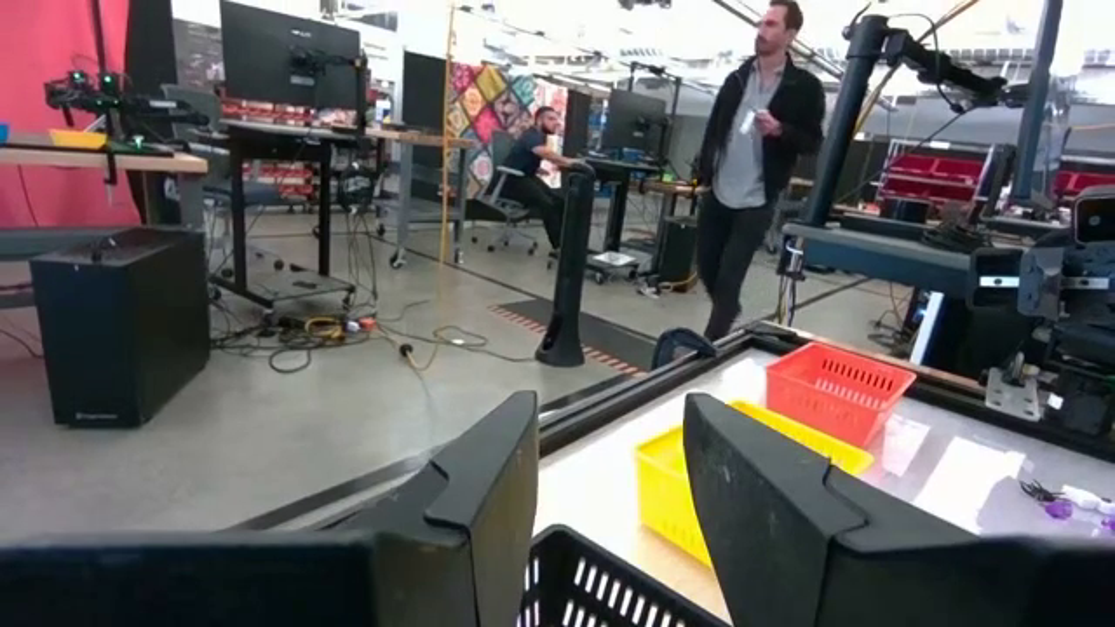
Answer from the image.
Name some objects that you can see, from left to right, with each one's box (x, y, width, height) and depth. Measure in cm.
1. black computer tower: [30, 228, 179, 199]; 177.4 cm
2. yellow bowl: [49, 129, 57, 21]; 199.5 cm
3. black office chair: [162, 85, 131, 185]; 306.2 cm
4. black monitor: [221, 0, 140, 110]; 279.0 cm
5. black office chair: [476, 131, 62, 125]; 501.9 cm
6. black plastic basket: [517, 526, 211, 101]; 27.8 cm
7. black pillar stand: [535, 164, 61, 203]; 290.8 cm
8. black monitor: [601, 91, 68, 66]; 447.2 cm
9. yellow plastic basket: [636, 401, 239, 165]; 35.9 cm
10. black computer tower: [659, 216, 38, 77]; 464.5 cm
11. red plastic basket: [767, 343, 149, 105]; 63.0 cm
12. black pillar stand: [803, 16, 86, 210]; 103.0 cm
13. purple object: [1044, 500, 29, 21]; 46.7 cm

